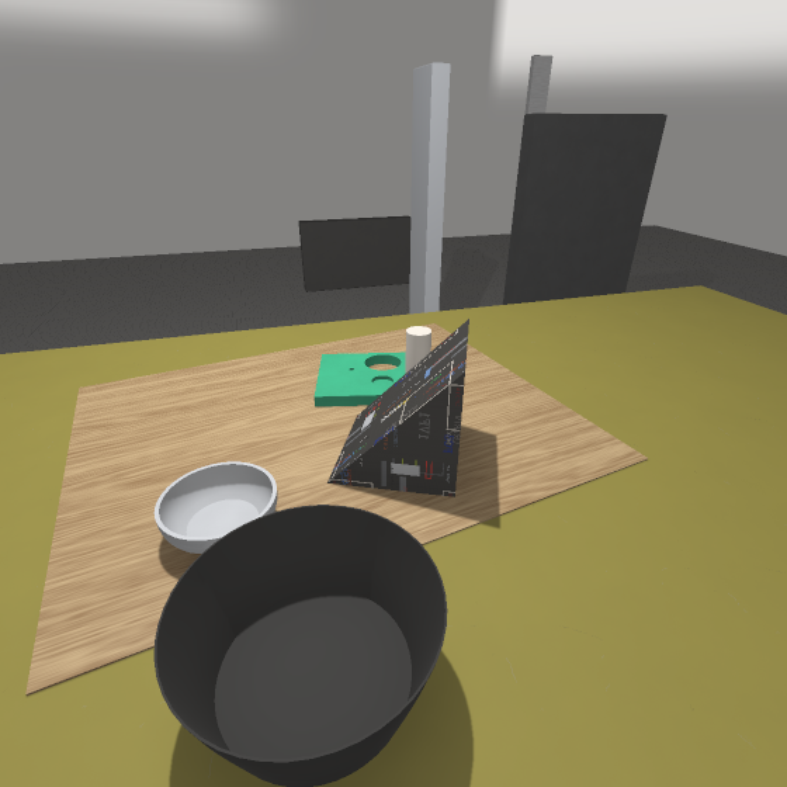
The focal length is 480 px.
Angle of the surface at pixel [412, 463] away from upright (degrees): 0
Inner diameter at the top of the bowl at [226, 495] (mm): 89
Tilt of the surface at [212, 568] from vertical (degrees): 14
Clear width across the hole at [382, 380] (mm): 28
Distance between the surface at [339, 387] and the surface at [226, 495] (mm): 212
